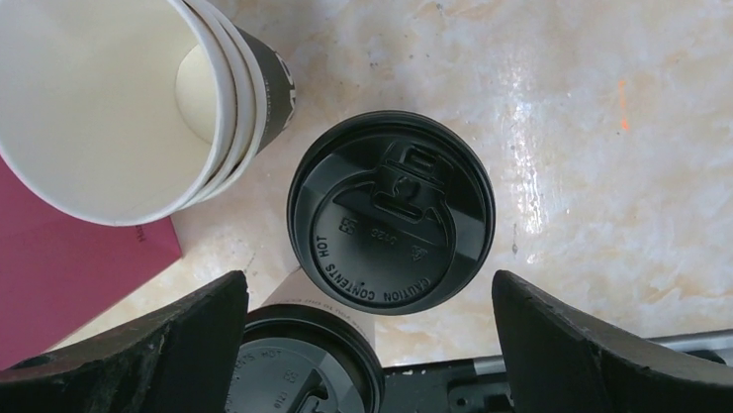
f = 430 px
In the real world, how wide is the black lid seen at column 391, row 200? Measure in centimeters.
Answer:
That'd be about 8.6 centimeters.
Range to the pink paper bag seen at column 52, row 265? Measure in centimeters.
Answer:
Approximately 21.2 centimeters.
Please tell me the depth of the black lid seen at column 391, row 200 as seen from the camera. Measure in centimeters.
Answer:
That's 17.4 centimeters.
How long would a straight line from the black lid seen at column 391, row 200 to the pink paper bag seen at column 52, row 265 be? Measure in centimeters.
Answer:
Estimated: 17.5 centimeters.
